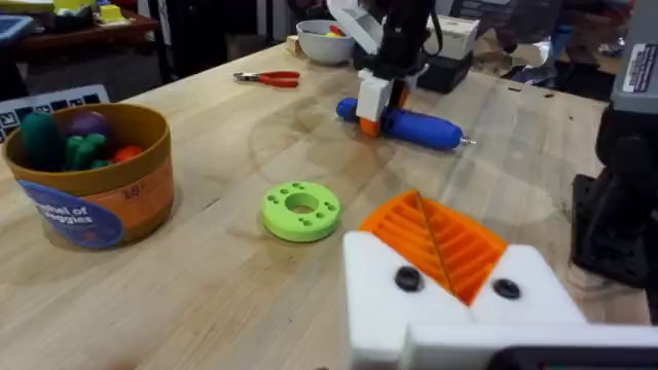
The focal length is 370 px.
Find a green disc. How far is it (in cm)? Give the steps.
Position in the image: (300, 209)
Opposite edges: (261, 207), (339, 216)
Span in the image = √((339 − 261)² + (216 − 207)²) = 79 px
Real span ≈ 8.6 cm
Distance from the camera = focal length × real span / span in the image = 370 × 8.6 / 79 = 40.3 cm
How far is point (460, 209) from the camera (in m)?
0.466
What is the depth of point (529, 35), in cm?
113.7
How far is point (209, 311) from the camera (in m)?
0.326
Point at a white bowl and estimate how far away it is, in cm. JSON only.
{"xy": [327, 49], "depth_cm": 82.5}
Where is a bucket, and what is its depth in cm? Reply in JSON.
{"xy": [104, 205], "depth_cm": 33.5}
